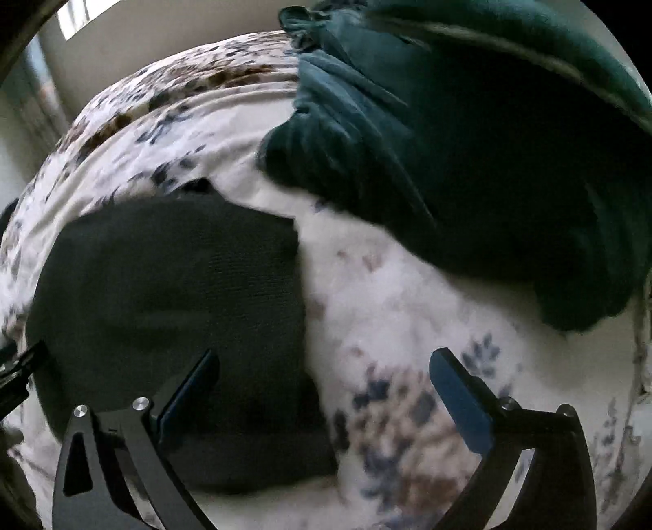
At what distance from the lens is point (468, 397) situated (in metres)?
0.064

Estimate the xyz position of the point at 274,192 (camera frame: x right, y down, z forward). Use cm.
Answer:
(-6.0, -10.1, 28.4)

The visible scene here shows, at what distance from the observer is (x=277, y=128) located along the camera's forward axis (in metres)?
0.258

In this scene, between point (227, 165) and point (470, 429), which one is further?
point (227, 165)

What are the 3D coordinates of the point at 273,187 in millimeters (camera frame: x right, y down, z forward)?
(-61, -108, 286)

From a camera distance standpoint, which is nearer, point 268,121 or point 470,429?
point 470,429

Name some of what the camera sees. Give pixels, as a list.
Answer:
- cover [407, 326]

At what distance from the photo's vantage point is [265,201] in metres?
0.278

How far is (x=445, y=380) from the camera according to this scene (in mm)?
83

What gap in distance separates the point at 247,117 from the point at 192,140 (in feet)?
0.323

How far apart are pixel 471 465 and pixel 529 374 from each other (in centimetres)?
7.1

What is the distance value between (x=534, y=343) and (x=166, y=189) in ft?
1.423

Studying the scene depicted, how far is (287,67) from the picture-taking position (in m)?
0.424

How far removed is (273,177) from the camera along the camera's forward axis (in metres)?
0.283

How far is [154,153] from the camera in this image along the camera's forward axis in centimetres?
30.8

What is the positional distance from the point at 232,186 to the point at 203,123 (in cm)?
18.1

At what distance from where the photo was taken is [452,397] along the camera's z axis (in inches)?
2.97
